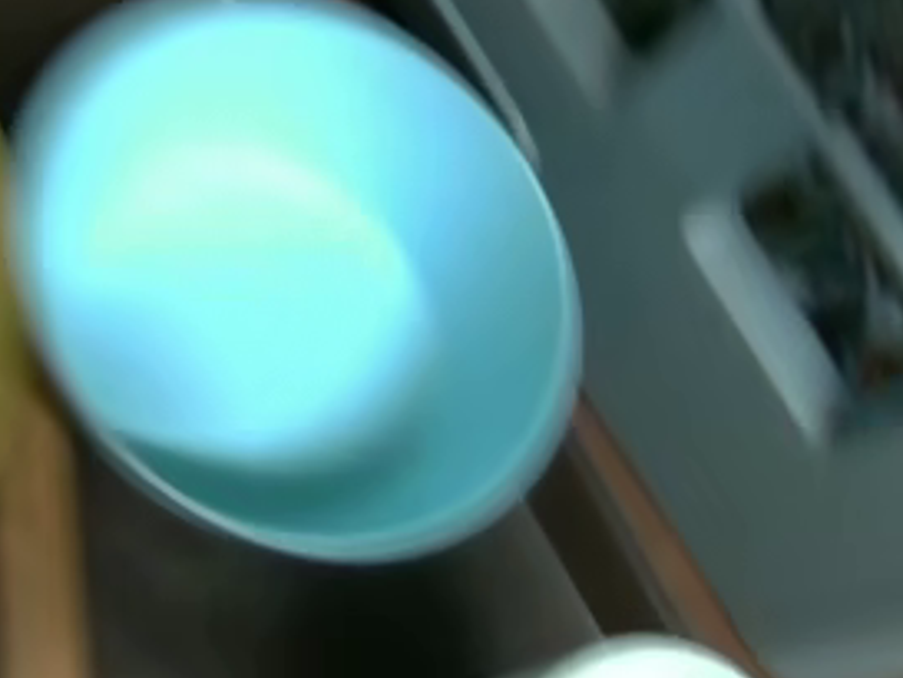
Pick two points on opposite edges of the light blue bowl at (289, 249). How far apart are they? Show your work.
Actual span ≈ 12.6 cm
Edge pixels: (133, 5), (454, 541)
Apparent span = √((454 − 133)² + (541 − 5)²) = 625 px
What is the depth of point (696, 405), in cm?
27.2
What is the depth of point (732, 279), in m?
0.249
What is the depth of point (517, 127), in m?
0.266
